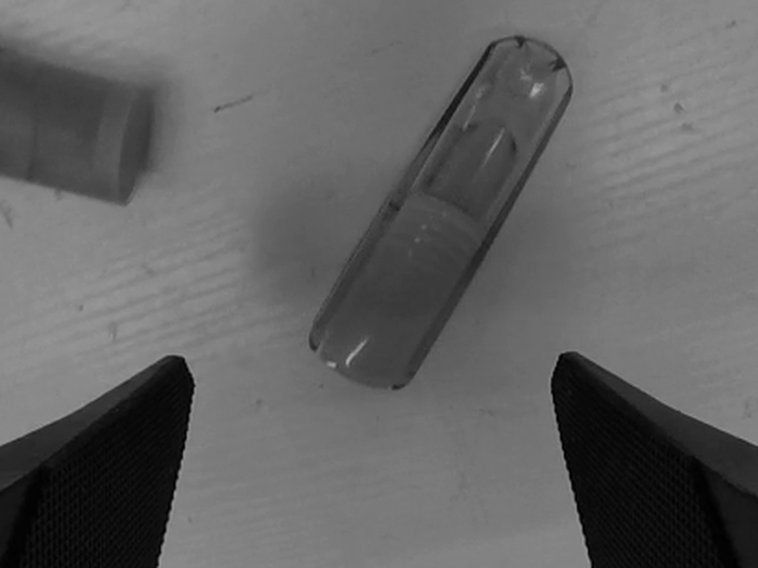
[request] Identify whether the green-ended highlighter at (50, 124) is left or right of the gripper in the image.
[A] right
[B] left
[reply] B
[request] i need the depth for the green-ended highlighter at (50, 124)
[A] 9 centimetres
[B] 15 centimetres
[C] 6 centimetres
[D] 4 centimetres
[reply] B
